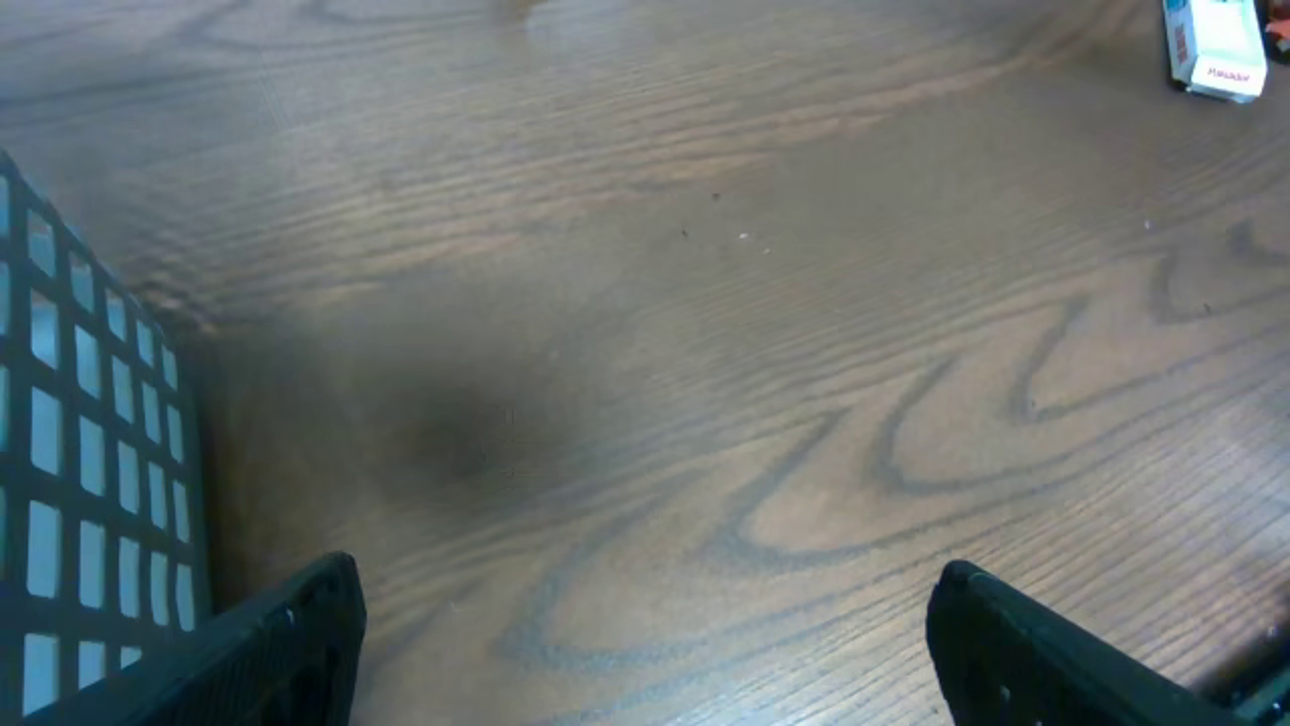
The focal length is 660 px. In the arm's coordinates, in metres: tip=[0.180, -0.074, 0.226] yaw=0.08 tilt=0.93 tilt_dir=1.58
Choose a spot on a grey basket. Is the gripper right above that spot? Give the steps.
Grey basket: at (105, 577)
Where the gripper would land: (602, 663)
Gap right in the image ~ -0.158 m
Gap up in the image ~ 0.019 m
Image right, in the arm's axes = (cos(yaw), sin(yaw)) = (cos(0.08), sin(0.08)) = (0.997, 0.080)
Image up, in the arm's axes = (-sin(yaw), cos(yaw)) = (-0.080, 0.997)
Move = gap right * image right + gap up * image up = -0.158 * (0.997, 0.080) + 0.019 * (-0.080, 0.997) = (-0.159, 0.006) m
New position = tip + move = (0.180, -0.074) + (-0.159, 0.006) = (0.021, -0.068) m
Length of the move = sqrt((-0.159)**2 + 0.006**2) = 0.159 m
Lined up (within 0.02 m)? 0.159 >= 0.02, so no
